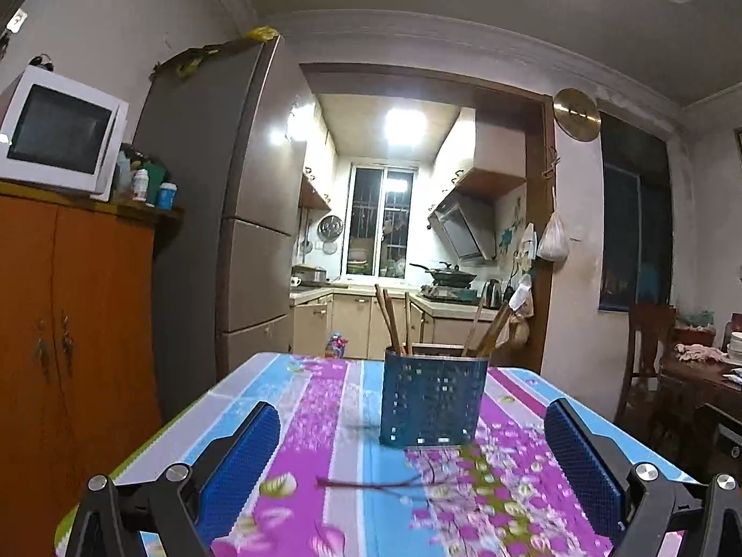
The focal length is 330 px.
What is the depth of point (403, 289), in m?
3.530
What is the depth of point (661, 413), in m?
1.400
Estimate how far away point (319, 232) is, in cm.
363.0
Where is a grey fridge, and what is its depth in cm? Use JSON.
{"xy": [217, 125], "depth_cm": 84.5}
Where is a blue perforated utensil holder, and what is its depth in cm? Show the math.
Position in the image: (431, 394)
Endpoints: (382, 397), (480, 406)
Apparent span = sqrt((480 - 382)^2 + (406 - 397)^2) = 98 px
Physical span ≈ 14.0 cm
Distance = focal length * physical span / apparent span = 330 * 14.0 / 98 = 47.1 cm
